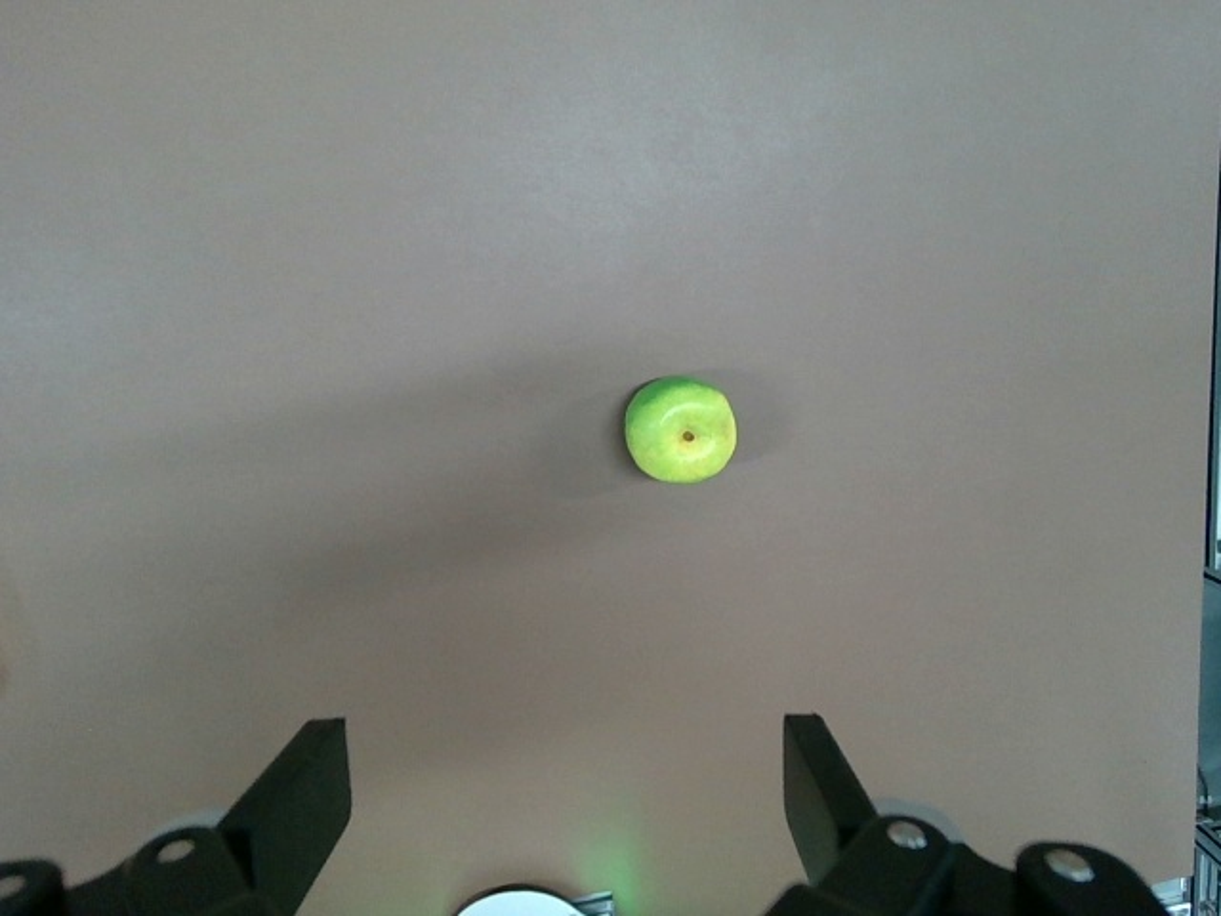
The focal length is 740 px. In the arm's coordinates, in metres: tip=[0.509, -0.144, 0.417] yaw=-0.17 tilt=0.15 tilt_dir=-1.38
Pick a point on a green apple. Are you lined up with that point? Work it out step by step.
Green apple: at (680, 428)
Where the gripper would land: (566, 402)
Offset right in the image: about 0.079 m
Offset up in the image: about -0.010 m
Image right, in the arm's axes = (cos(yaw), sin(yaw)) = (cos(-0.17), sin(-0.17)) = (0.986, -0.169)
Image up, in the arm's axes = (-sin(yaw), cos(yaw)) = (0.169, 0.986)
Move = offset right * image right + offset up * image up = 0.079 * (0.986, -0.169) + (-0.010) * (0.169, 0.986) = (0.076, -0.023) m
New position = tip + move = (0.509, -0.144) + (0.076, -0.023) = (0.585, -0.167) m
Distance to move = sqrt(0.076^2 + (-0.023)^2) = 0.079 m
Lined up (within 0.02 m)? 0.079 >= 0.02, so no
